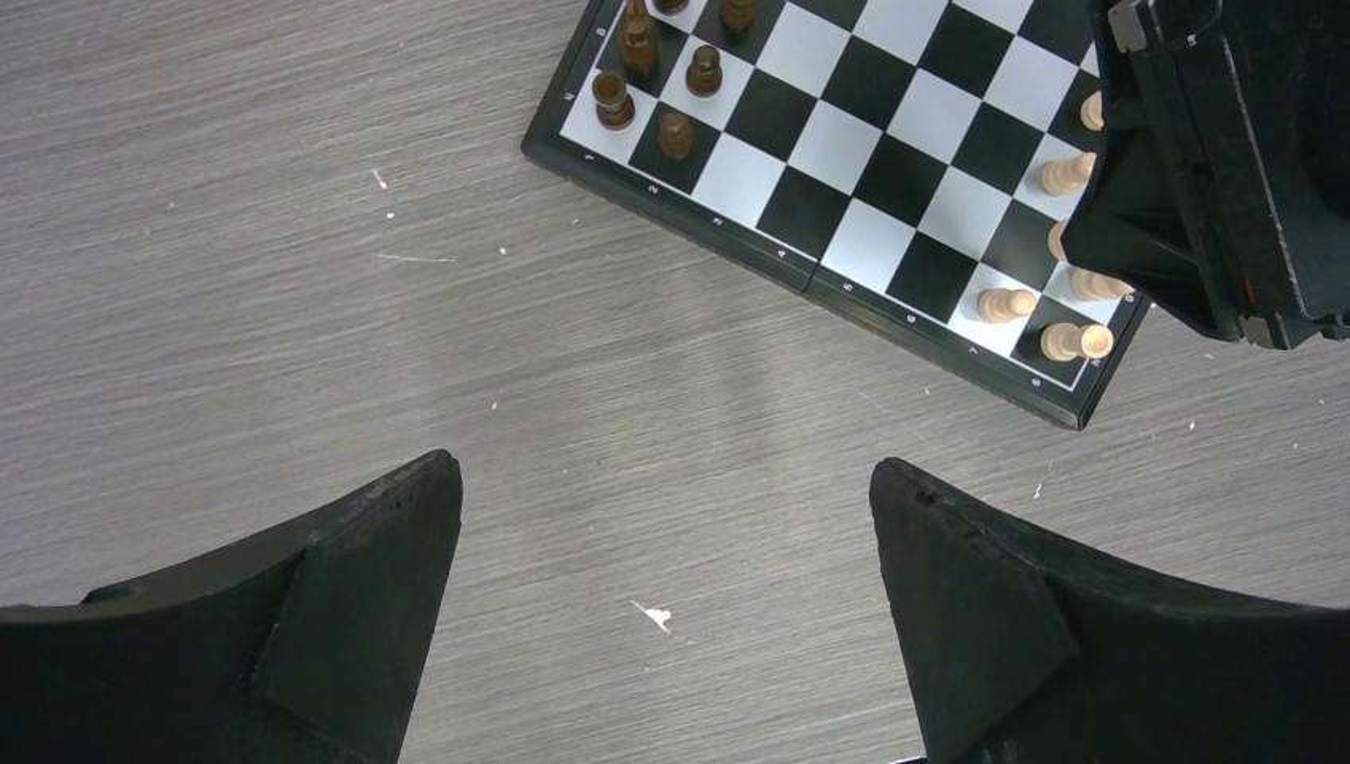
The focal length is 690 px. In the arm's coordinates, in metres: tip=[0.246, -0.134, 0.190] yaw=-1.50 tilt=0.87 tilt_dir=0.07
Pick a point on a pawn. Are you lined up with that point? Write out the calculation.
Pawn: pixel (1070, 343)
Spot straight below the gripper: (667, 424)
Offset right in the image ≈ 0.170 m
Offset up in the image ≈ 0.036 m
Image right, in the arm's axes = (cos(yaw), sin(yaw)) = (cos(-1.50), sin(-1.50)) = (0.071, -0.997)
Image up, in the arm's axes = (-sin(yaw), cos(yaw)) = (0.997, 0.071)
Move = offset right · image right + offset up · image up = 0.170 · (0.071, -0.997) + 0.036 · (0.997, 0.071) = (0.048, -0.167) m
New position = tip + move = (0.246, -0.134) + (0.048, -0.167) = (0.294, -0.301) m
Length of the move = √(0.048² + (-0.167)²) = 0.174 m
Lined up (within 0.02 m)? 0.174 ≥ 0.02, so no
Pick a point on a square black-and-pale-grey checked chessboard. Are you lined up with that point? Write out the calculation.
Square black-and-pale-grey checked chessboard: pixel (884, 126)
Spot straight below the gripper: (667, 424)
Offset right in the image ≈ 0.096 m
Offset up in the image ≈ 0.132 m
Image right, in the arm's axes = (cos(yaw), sin(yaw)) = (cos(-1.50), sin(-1.50)) = (0.071, -0.997)
Image up, in the arm's axes = (-sin(yaw), cos(yaw)) = (0.997, 0.071)
Move = offset right · image right + offset up · image up = 0.096 · (0.071, -0.997) + 0.132 · (0.997, 0.071) = (0.138, -0.086) m
New position = tip + move = (0.246, -0.134) + (0.138, -0.086) = (0.384, -0.220) m
Length of the move = √(0.138² + (-0.086)²) = 0.163 m
Lined up (within 0.02 m)? 0.163 ≥ 0.02, so no
